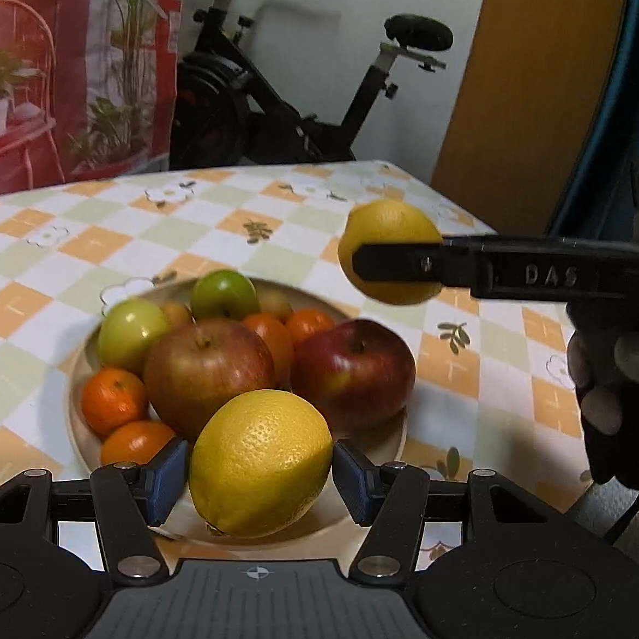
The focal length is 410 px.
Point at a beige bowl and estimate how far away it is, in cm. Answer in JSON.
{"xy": [383, 442], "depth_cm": 21.7}
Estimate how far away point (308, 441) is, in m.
0.13
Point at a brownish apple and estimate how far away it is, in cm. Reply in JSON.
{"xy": [355, 371], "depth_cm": 20.1}
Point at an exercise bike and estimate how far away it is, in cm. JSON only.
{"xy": [216, 125], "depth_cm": 127.4}
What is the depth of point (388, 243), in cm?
17.8
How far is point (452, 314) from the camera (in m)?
0.35
